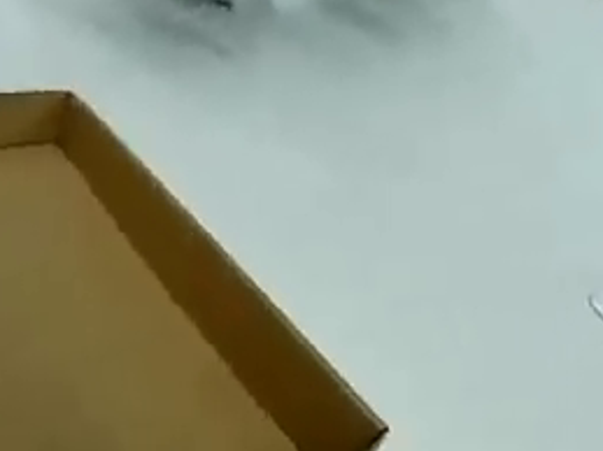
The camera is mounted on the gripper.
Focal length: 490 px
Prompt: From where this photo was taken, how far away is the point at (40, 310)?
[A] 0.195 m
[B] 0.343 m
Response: A

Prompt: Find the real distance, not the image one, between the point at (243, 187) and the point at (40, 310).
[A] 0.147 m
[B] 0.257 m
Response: A

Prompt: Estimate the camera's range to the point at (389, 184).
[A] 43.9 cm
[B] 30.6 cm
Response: B

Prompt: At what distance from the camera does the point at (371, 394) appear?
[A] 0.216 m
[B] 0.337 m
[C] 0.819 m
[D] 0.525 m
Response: A

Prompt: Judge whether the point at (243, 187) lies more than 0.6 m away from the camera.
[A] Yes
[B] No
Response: B

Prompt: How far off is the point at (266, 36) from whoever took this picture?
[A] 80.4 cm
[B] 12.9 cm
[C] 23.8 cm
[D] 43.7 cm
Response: D

